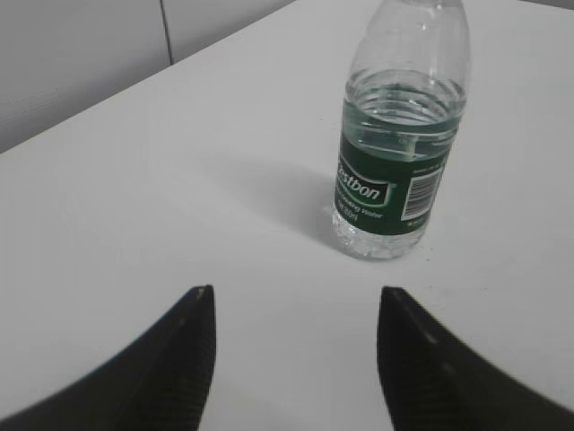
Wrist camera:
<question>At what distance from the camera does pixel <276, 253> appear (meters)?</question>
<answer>0.268</answer>
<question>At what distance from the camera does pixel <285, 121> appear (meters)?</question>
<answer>0.381</answer>
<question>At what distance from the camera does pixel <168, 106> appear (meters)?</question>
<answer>0.399</answer>
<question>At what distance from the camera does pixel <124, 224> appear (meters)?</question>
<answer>0.287</answer>
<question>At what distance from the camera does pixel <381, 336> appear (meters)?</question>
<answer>0.114</answer>
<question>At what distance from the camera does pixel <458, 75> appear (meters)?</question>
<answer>0.428</answer>
